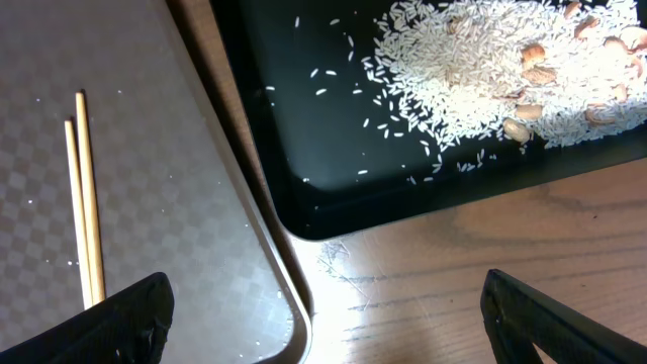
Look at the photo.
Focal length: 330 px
> how much do we shift the wrist sideways to center the fingers on the black tray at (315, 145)
4 millimetres to the left
> Tell me how much farther the gripper must advance to line up with the black tray.
153 millimetres
